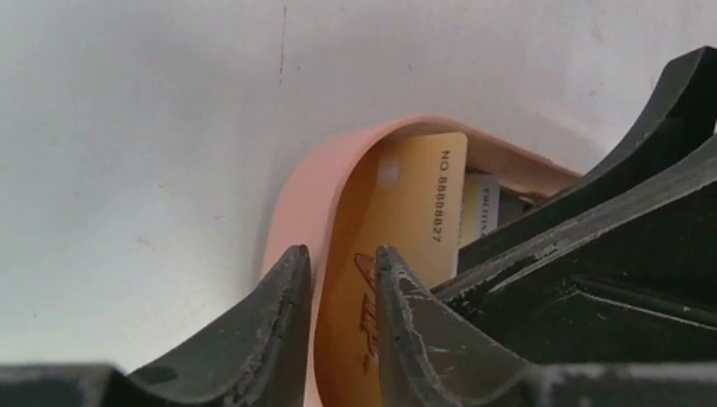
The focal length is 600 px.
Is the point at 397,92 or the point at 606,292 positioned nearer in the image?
the point at 606,292

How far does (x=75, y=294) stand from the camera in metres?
0.158

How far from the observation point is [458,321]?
3.84 inches

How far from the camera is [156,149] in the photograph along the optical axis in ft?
0.561

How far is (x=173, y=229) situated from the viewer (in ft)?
0.569

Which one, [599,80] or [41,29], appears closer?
[41,29]

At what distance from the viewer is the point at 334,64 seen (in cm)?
20.6

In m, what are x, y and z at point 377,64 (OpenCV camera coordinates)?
(0.007, -0.050, 0.216)

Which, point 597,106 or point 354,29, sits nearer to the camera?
point 354,29

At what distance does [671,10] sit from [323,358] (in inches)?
11.03

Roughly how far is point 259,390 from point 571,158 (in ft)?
0.785

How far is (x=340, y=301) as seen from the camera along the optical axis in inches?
7.40

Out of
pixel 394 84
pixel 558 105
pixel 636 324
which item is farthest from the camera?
pixel 558 105

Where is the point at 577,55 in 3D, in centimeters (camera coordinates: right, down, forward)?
(10.3, -7.0, 28.1)

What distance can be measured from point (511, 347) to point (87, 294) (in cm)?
11.0

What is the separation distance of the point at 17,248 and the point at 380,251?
0.305 ft

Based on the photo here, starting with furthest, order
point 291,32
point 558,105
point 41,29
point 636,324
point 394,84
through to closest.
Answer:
point 558,105 → point 394,84 → point 291,32 → point 41,29 → point 636,324

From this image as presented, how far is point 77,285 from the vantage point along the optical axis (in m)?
0.159

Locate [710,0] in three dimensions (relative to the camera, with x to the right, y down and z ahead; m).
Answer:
(0.209, -0.121, 0.354)

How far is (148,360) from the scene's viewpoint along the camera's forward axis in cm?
16.8

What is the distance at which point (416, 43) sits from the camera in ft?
0.744
